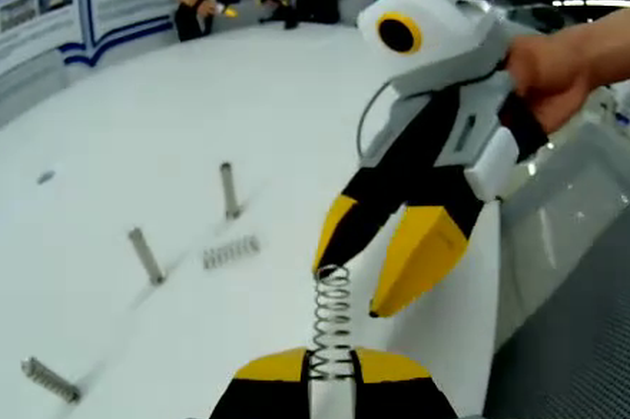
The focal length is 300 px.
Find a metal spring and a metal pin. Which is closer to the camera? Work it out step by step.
Metal spring: pixel (246, 246), depth ≈ 26.6 cm
Metal pin: pixel (138, 239), depth ≈ 19.2 cm
Compare the depths: 19.2 < 26.6
Answer: metal pin
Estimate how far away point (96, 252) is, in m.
0.24
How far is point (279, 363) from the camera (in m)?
0.09
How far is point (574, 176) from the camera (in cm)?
24.9
